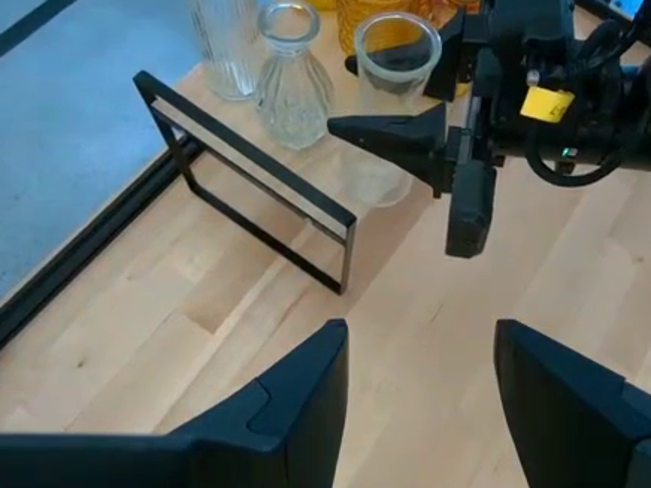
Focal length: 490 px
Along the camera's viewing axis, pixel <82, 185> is 146 cm out.
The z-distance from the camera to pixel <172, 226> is 52 cm.
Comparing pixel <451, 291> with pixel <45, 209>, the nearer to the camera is pixel <451, 291>.
